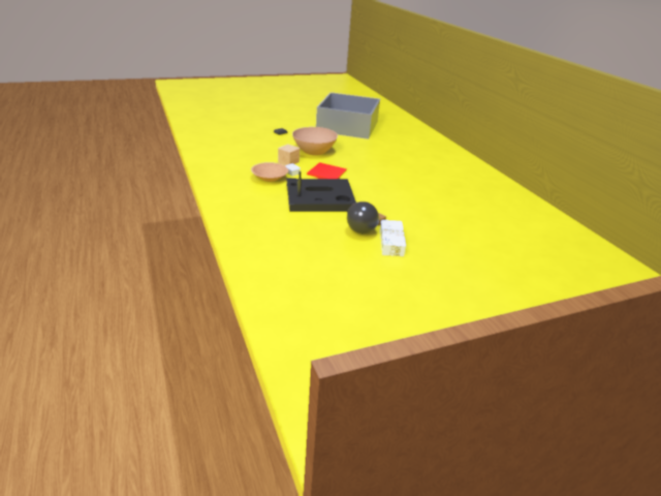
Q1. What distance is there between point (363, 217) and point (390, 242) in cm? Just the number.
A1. 7

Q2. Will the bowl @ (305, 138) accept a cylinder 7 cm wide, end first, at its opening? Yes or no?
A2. yes

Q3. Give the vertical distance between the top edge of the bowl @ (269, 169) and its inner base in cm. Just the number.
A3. 2

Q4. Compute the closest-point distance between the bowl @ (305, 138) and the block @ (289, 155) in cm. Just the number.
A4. 3

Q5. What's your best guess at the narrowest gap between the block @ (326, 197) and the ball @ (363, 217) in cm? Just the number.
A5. 5

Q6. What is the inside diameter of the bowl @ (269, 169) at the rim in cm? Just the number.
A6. 8

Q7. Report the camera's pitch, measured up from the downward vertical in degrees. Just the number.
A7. 57

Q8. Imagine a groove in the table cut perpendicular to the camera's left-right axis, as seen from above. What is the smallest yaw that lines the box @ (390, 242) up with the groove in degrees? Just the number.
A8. 0

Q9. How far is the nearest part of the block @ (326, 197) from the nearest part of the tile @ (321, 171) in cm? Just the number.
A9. 2

